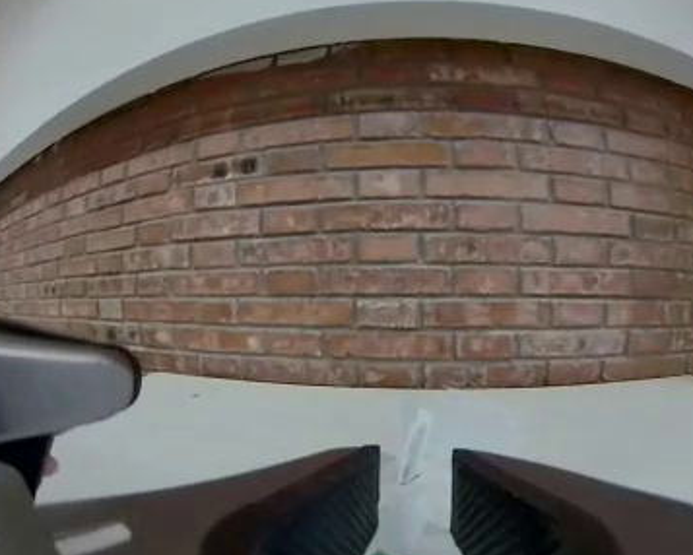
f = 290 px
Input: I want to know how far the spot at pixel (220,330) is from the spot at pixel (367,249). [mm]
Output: 347
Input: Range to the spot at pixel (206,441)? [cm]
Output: 35.2
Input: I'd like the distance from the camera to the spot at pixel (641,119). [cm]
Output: 37.2
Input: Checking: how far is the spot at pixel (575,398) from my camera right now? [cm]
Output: 36.0
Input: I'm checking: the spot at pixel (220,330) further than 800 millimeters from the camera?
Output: no
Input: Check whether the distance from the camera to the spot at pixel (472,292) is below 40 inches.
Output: yes
